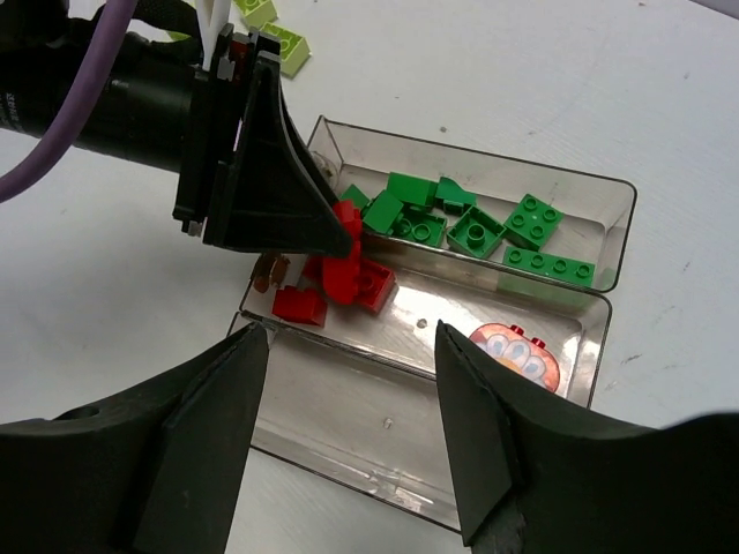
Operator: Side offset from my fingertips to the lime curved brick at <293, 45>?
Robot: It's 6.8 cm to the left.
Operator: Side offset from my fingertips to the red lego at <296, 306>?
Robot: It's 4.9 cm to the left.
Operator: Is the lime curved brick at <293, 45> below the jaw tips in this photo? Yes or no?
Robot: No.
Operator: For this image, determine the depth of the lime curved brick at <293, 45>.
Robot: Close to 42.5 cm.
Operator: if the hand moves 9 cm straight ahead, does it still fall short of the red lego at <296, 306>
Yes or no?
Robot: Yes
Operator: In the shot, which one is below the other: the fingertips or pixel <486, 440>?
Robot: Pixel <486, 440> appears below the fingertips in the shot.
